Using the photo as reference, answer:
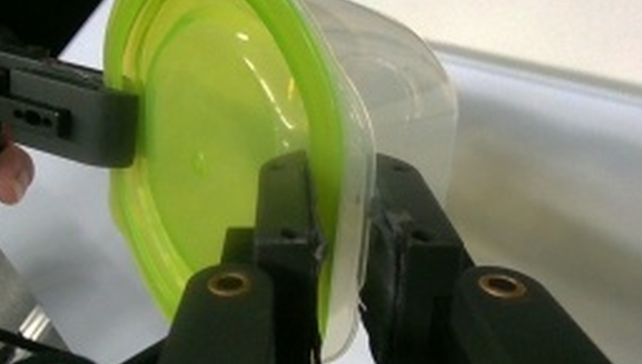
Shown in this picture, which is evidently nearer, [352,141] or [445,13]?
[352,141]

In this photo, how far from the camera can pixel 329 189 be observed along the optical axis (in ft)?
0.326

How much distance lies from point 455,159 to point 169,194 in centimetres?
14.0

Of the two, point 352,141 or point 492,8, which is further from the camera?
point 492,8

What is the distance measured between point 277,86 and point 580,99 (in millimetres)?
169

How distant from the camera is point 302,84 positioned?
0.332ft

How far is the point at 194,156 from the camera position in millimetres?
155

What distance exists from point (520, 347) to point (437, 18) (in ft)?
0.792

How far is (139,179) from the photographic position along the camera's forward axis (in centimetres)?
17.3

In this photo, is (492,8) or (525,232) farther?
(492,8)

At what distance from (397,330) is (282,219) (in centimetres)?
2.3

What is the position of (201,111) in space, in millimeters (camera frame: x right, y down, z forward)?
(-33, -19, 147)

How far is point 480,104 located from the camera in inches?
10.27

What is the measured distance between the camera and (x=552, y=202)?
225 mm

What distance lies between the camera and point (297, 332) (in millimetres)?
78

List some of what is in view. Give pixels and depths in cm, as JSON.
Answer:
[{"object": "lid", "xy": [214, 111], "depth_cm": 14.3}]

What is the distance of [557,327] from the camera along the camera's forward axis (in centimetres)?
6.4

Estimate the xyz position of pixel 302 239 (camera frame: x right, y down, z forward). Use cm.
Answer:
(-0.3, 0.8, 7.7)
